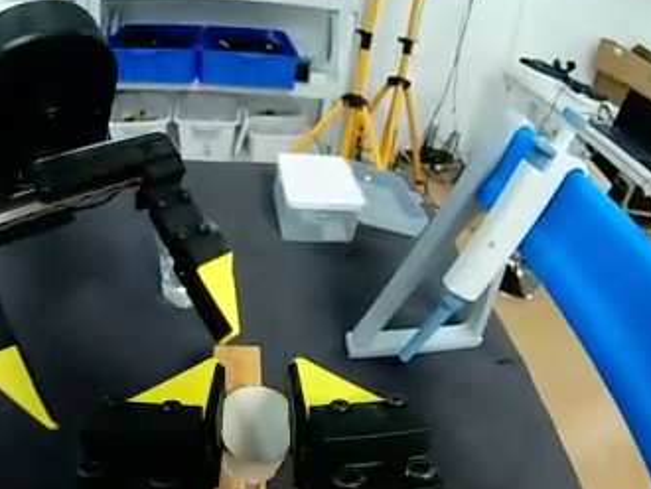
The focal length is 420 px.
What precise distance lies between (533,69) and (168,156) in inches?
93.16

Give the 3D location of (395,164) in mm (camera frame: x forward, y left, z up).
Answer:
(2535, -442, 488)

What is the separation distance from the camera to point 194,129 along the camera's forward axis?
1798 millimetres

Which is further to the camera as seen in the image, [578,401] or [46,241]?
[578,401]

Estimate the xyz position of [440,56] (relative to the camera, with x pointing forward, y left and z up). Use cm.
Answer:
(229.8, -74.1, 112.2)

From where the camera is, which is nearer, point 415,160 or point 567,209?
point 567,209

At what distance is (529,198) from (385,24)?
221.6 cm

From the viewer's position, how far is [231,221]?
563 mm

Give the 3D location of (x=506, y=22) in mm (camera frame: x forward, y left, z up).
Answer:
(2242, -1229, 1380)

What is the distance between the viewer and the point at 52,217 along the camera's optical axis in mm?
171

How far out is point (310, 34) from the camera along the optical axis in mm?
2093

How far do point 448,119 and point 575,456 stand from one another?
2.14 metres

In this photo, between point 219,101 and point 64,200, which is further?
point 219,101

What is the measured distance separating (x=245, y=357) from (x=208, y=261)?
0.14 meters

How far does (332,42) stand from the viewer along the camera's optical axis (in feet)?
6.72

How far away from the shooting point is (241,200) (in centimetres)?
60.6

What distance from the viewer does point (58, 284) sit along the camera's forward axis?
405mm

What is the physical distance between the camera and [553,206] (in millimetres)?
246

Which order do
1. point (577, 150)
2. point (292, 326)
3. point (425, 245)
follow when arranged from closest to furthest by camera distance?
point (425, 245)
point (292, 326)
point (577, 150)

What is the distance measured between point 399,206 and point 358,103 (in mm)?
1199

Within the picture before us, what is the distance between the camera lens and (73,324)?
37.4 centimetres

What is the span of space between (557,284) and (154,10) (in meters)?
2.26

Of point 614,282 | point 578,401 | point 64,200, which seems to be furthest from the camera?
point 578,401
